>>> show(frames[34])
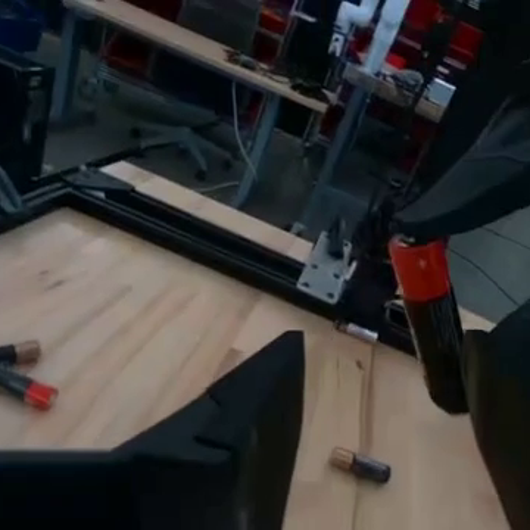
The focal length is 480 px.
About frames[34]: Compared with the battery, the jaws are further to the left in the image.
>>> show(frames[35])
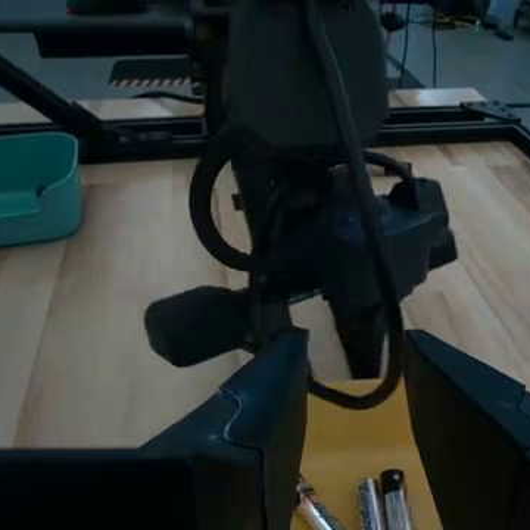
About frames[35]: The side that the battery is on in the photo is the right.
